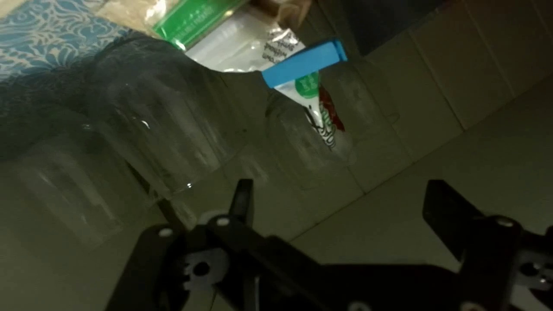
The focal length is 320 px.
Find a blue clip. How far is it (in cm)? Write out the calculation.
Location: (319, 56)
Opposite edges: (263, 78), (343, 48)
Apparent size = √((343 − 263)² + (78 − 48)²) = 85 px
Physical size ≈ 5.3 cm
Depth = focal length × physical size ÷ apparent size = 320 × 5.3 ÷ 85 = 20.0 cm
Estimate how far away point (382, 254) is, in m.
0.347
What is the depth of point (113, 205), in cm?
24.8
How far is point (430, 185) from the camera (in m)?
0.156
